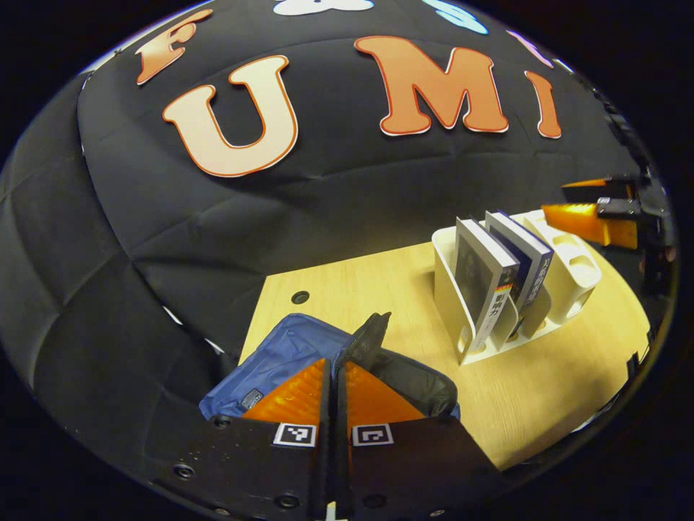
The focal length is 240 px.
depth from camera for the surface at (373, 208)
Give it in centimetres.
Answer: 57.0 cm
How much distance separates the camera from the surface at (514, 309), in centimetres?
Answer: 30.0 cm
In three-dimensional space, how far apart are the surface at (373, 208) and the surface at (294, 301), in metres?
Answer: 0.358 m
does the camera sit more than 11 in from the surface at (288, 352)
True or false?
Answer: true
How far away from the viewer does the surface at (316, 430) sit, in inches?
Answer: 2.5 in
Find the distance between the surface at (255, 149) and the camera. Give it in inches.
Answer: 16.1 in
